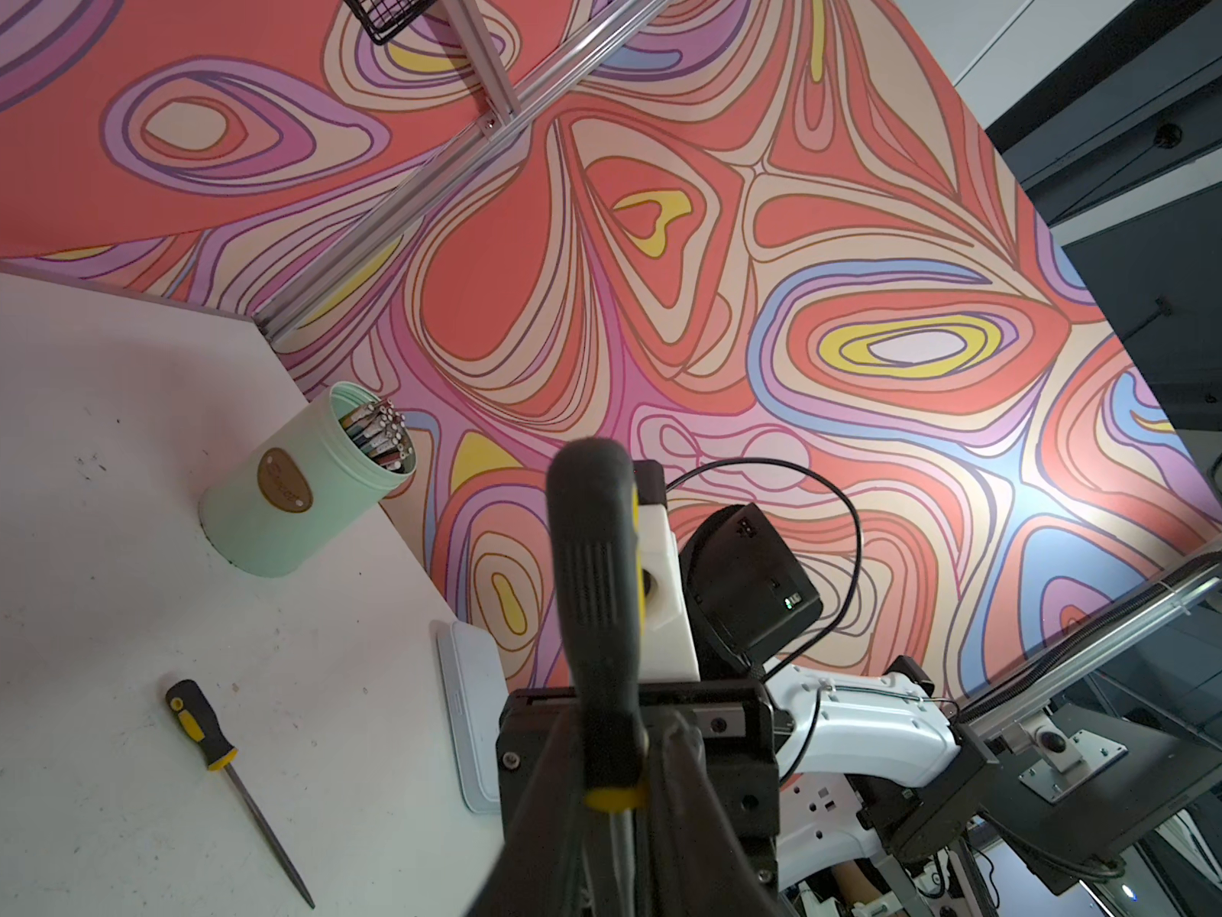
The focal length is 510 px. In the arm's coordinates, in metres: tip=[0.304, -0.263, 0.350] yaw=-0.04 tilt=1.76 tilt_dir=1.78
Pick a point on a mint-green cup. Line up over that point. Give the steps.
Mint-green cup: pixel (293, 494)
Where the gripper would land: (615, 740)
Offset right in the image ≈ -0.138 m
Offset up in the image ≈ 0.343 m
Image right, in the arm's axes = (cos(yaw), sin(yaw)) = (cos(-0.04), sin(-0.04)) = (0.999, -0.040)
Image up, in the arm's axes = (-sin(yaw), cos(yaw)) = (0.040, 0.999)
Move = offset right × image right + offset up × image up = -0.138 × (0.999, -0.040) + 0.343 × (0.040, 0.999) = (-0.124, 0.348) m
New position = tip + move = (0.304, -0.263) + (-0.124, 0.348) = (0.180, 0.085) m
Distance to move = √((-0.124)² + 0.348²) = 0.369 m
Lined up before the move (within 0.02 m)? 0.369 ≥ 0.02, so no
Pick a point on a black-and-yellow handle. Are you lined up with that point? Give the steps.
Black-and-yellow handle: pixel (186, 701)
Where the gripper would land: (615, 740)
Offset right in the image ≈ -0.060 m
Offset up in the image ≈ 0.229 m
Image right, in the arm's axes = (cos(yaw), sin(yaw)) = (cos(-0.04), sin(-0.04)) = (0.999, -0.040)
Image up, in the arm's axes = (-sin(yaw), cos(yaw)) = (0.040, 0.999)
Move = offset right × image right + offset up × image up = -0.060 × (0.999, -0.040) + 0.229 × (0.040, 0.999) = (-0.051, 0.231) m
New position = tip + move = (0.304, -0.263) + (-0.051, 0.231) = (0.253, -0.032) m
Distance to move = √((-0.051)² + 0.231²) = 0.237 m
Lined up (within 0.02 m)? 0.237 ≥ 0.02, so no
